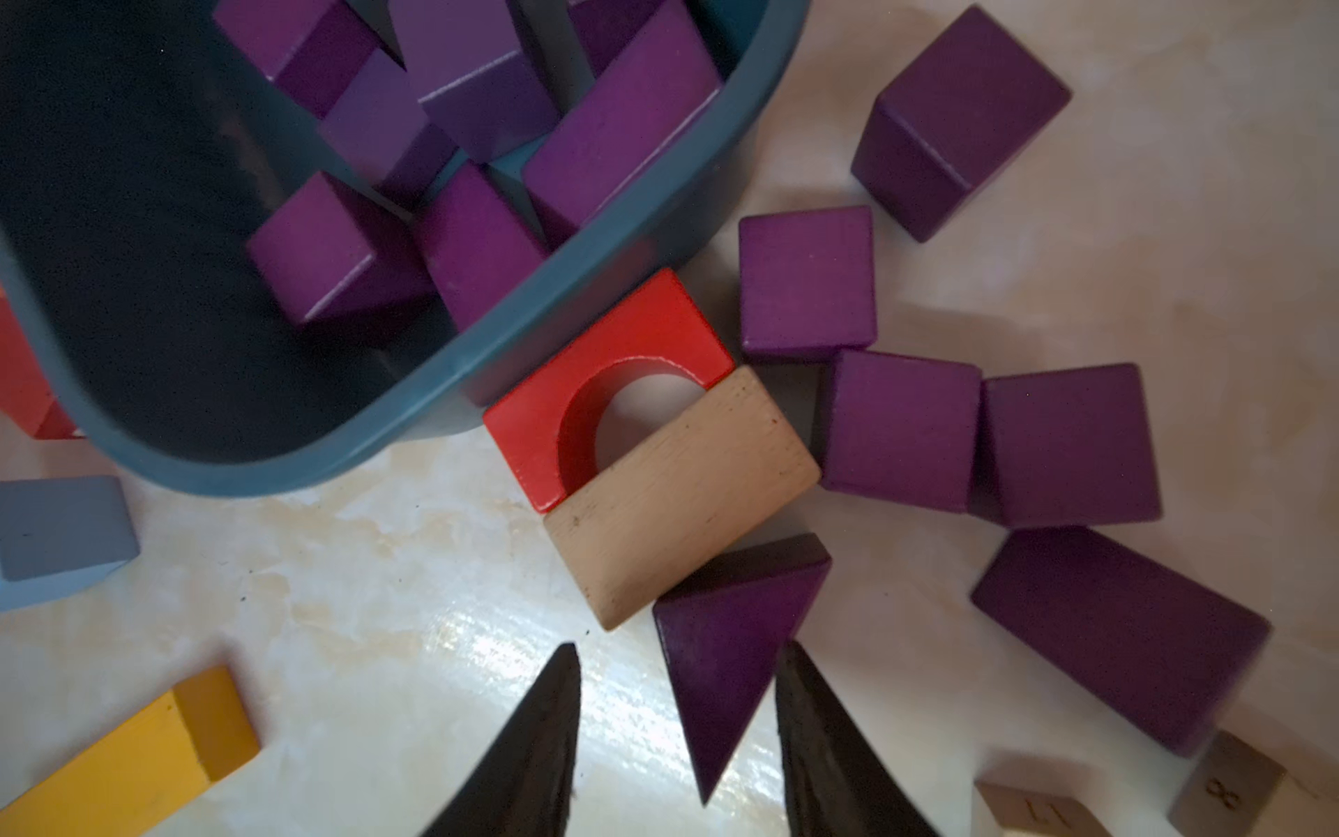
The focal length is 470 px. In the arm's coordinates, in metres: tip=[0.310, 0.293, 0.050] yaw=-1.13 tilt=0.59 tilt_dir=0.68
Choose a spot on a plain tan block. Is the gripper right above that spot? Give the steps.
Plain tan block: pixel (722, 466)
Where the gripper would land: (679, 659)
Error right in the picture ≈ 0.009 m
Error up in the picture ≈ 0.039 m
Picture right, in the arm's axes = (cos(yaw), sin(yaw)) = (cos(-1.13), sin(-1.13)) = (0.427, -0.904)
Picture up, in the arm's axes = (-sin(yaw), cos(yaw)) = (0.904, 0.427)
Move = error right × picture right + error up × picture up = 0.009 × (0.427, -0.904) + 0.039 × (0.904, 0.427) = (0.039, 0.009) m
Target = tip + move = (0.310, 0.293) + (0.039, 0.009) = (0.349, 0.302) m
Length of the move = √(0.039² + 0.009²) = 0.040 m
Lined up (within 0.02 m)? 0.040 ≥ 0.02, so no
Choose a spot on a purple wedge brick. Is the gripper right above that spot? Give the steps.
Purple wedge brick: pixel (657, 85)
Where the gripper would land: (679, 659)
Error right in the picture ≈ -0.007 m
Error up in the picture ≈ 0.128 m
Picture right, in the arm's axes = (cos(yaw), sin(yaw)) = (cos(-1.13), sin(-1.13)) = (0.427, -0.904)
Picture up, in the arm's axes = (-sin(yaw), cos(yaw)) = (0.904, 0.427)
Move = error right × picture right + error up × picture up = -0.007 × (0.427, -0.904) + 0.128 × (0.904, 0.427) = (0.113, 0.061) m
Target = tip + move = (0.310, 0.293) + (0.113, 0.061) = (0.423, 0.354) m
Length of the move = √(0.113² + 0.061²) = 0.128 m
Lined up (within 0.02 m)? 0.128 ≥ 0.02, so no
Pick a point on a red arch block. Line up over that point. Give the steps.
Red arch block: pixel (653, 335)
Where the gripper would land: (679, 659)
Error right in the picture ≈ -0.007 m
Error up in the picture ≈ 0.066 m
Picture right, in the arm's axes = (cos(yaw), sin(yaw)) = (cos(-1.13), sin(-1.13)) = (0.427, -0.904)
Picture up, in the arm's axes = (-sin(yaw), cos(yaw)) = (0.904, 0.427)
Move = error right × picture right + error up × picture up = -0.007 × (0.427, -0.904) + 0.066 × (0.904, 0.427) = (0.057, 0.035) m
Target = tip + move = (0.310, 0.293) + (0.057, 0.035) = (0.367, 0.328) m
Length of the move = √(0.057² + 0.035²) = 0.067 m
Lined up before the move (within 0.02 m)? 0.067 ≥ 0.02, so no
